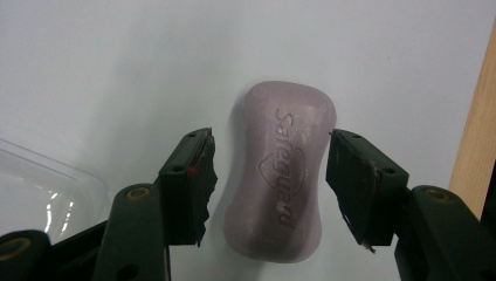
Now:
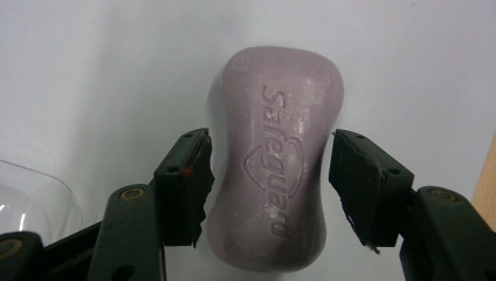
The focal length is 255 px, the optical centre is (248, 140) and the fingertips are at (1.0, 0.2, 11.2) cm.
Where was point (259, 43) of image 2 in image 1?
[273, 79]
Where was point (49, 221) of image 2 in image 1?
[88, 211]
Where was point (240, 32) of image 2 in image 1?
[256, 69]
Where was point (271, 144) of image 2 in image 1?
[281, 152]
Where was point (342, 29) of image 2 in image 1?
[335, 72]
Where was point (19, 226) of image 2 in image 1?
[67, 213]
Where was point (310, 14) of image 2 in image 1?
[311, 60]
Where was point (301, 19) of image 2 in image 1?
[304, 63]
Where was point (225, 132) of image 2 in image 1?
[244, 144]
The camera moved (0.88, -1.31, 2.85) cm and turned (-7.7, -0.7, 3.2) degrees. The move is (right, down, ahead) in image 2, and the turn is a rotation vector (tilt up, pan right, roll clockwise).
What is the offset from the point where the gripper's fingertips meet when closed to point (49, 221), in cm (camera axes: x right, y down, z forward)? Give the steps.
Same point in image 1: (88, 211)
Lens distortion: small
Without the rotation = (88, 211) rotated by (7.7, 0.7, -3.2) degrees = (100, 183)
Disparity in x = 100 - 49 = 51 px
Pixels from centre = 100 - 248 = -148 px
Depth = (focal length * move right - pixels from centre * move ahead) / disparity = (255 * 0.88 - (-148) * 2.85) / 51 = (224.4 - (-421.8)) / 51 = 646.2 / 51 = 12.7 cm
Right of the camera = (x - centre x) * depth / focal length = (49 - 248) * 12.7 / 255 = -9.9 cm
Down from the camera = (y - centre y) * depth / focal length = (221 - 140) * 12.7 / 255 = 4.0 cm
From the fingertips = (right, down, depth) - fingertips = (-9.9, 4.0, 12.7) - (1.0, 0.2, 11.2) = (-10.9, 3.8, 1.5) cm
Between the fingers? no
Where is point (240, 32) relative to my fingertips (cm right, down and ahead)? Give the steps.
Same point in image 1: (256, 69)
Lens distortion: small, but the parallax is too slight for a reliable depth
Depth by eye ~ 12.3 cm
Right of the camera = (x - centre x) * depth / focal length = (240 - 248) * 12.3 / 255 = -0.4 cm
Down from the camera = (y - centre y) * depth / focal length = (32 - 140) * 12.3 / 255 = -5.2 cm
From the fingertips = (right, down, depth) - fingertips = (-0.4, -5.2, 12.3) - (1.0, 0.2, 11.2) = (-1.4, -5.4, 1.1) cm
Between the fingers? no
